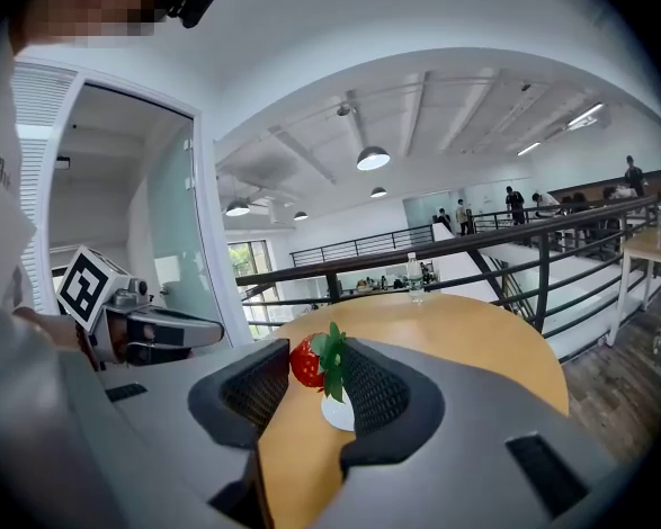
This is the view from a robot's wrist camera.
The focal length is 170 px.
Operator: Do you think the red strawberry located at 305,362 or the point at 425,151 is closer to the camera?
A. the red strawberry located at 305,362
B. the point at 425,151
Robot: A
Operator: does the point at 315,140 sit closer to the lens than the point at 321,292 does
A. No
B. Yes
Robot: B
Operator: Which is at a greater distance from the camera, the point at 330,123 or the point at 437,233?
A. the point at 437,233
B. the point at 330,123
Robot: A
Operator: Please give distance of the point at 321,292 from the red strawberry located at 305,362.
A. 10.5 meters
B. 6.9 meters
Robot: B
